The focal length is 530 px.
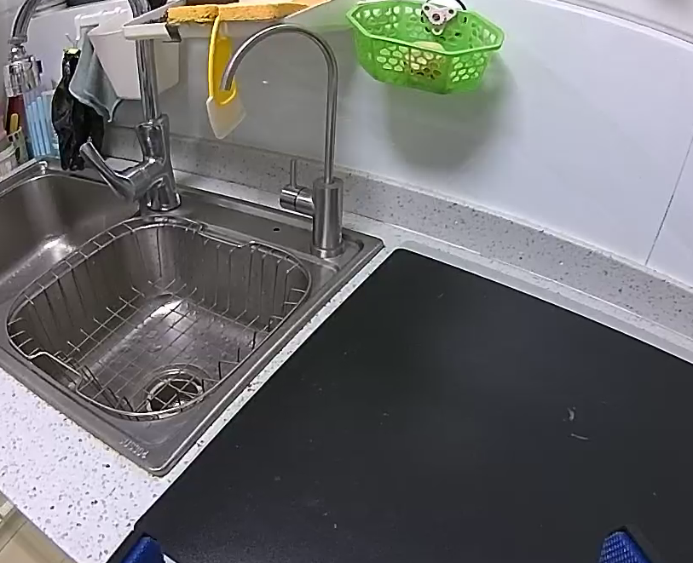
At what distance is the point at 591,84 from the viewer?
0.492 meters

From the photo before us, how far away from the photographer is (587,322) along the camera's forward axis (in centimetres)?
55.1

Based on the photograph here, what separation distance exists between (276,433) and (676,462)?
14.30 inches

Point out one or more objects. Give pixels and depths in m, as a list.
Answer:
- black mat [505, 450]: 0.401 m
- steel sink [140, 313]: 0.729 m
- green basket [424, 46]: 0.467 m

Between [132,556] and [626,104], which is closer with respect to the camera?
[132,556]

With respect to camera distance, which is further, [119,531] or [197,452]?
[197,452]

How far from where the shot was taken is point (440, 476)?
1.245 ft

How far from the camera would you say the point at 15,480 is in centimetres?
35.4

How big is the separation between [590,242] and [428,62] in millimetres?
283

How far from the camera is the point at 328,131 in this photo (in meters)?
0.556

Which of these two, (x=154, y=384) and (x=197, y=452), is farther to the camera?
(x=154, y=384)

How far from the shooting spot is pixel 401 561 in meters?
0.319

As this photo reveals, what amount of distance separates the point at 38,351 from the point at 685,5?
30.03 inches

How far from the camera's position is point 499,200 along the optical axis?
61.6 centimetres

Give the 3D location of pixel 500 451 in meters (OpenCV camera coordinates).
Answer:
(0.127, 0.137, 0.400)

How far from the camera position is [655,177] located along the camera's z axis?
49.8cm

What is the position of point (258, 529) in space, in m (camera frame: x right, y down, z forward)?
(-0.065, 0.172, 0.337)

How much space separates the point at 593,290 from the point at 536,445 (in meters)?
0.262
